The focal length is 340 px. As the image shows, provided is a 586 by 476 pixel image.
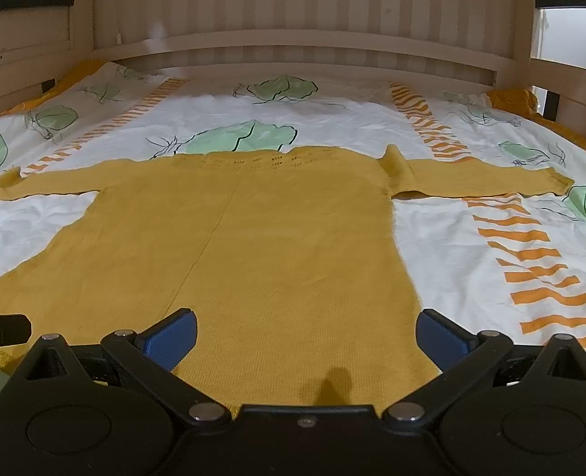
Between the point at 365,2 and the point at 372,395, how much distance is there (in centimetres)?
131.9

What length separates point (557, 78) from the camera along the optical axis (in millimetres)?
763

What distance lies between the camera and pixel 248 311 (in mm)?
239

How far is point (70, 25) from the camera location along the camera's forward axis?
0.989 meters

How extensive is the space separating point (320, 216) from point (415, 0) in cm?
116.8

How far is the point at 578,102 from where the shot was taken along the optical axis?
0.678 metres

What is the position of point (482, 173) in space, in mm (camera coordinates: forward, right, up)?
(469, 297, 101)

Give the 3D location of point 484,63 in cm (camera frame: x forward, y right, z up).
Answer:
(103.9, 73.8, 68.2)

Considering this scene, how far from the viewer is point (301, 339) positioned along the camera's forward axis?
0.704ft

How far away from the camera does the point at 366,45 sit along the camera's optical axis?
3.589 ft

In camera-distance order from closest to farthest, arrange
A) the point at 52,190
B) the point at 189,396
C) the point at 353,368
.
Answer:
the point at 189,396 → the point at 353,368 → the point at 52,190

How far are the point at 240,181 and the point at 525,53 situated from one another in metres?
1.234

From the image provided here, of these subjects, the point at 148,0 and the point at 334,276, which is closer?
the point at 334,276

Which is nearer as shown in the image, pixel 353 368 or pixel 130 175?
pixel 353 368

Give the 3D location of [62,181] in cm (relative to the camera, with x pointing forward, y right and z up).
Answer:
(47.4, -39.1, 9.3)

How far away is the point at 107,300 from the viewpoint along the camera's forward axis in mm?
246

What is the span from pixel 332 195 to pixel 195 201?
16.6 centimetres

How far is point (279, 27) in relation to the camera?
1.122 meters

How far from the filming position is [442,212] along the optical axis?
373mm

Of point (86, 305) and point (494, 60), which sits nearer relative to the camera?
point (86, 305)

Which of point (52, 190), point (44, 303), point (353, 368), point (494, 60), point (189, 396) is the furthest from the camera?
point (494, 60)

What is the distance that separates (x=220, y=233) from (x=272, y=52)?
1.097 m

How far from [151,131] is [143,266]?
21.32 inches
